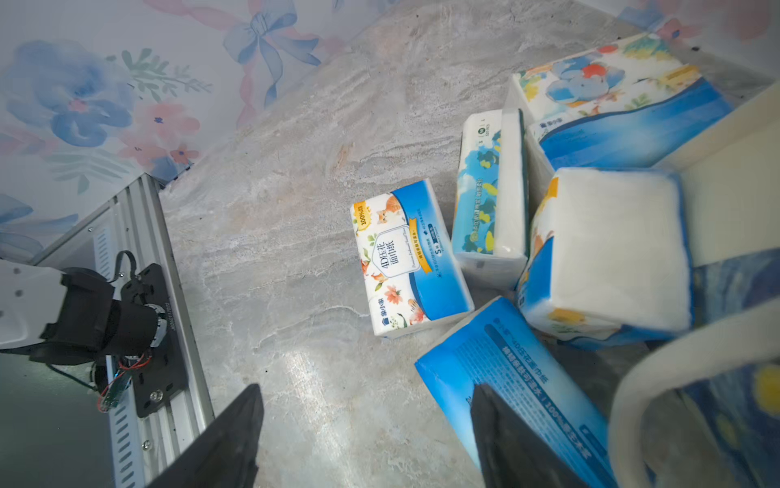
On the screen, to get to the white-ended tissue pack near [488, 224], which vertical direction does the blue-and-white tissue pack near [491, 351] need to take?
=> Up.
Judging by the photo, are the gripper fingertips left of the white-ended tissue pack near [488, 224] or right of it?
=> Left.
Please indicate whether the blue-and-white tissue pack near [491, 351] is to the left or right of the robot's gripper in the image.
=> Right.
